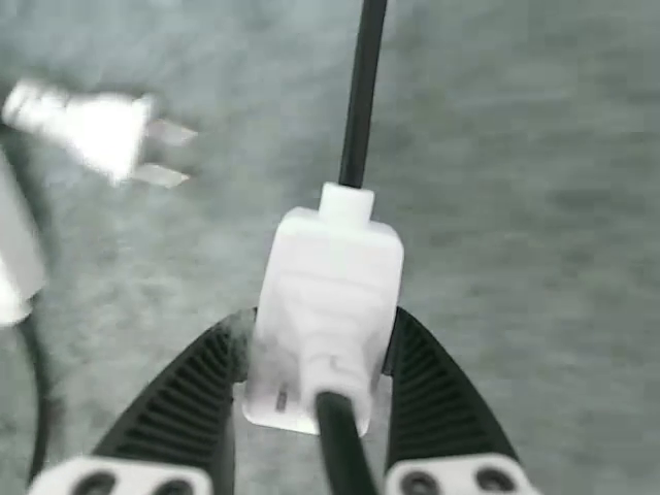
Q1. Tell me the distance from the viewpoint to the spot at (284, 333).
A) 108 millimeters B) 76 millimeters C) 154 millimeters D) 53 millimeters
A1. A

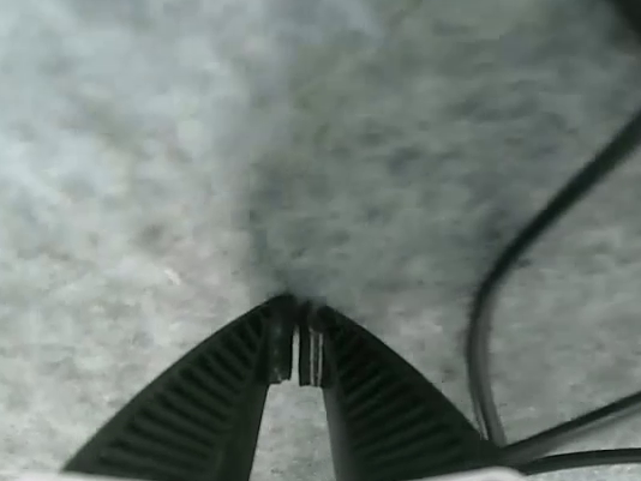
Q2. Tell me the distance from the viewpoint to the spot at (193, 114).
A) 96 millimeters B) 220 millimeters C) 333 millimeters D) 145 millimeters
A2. A

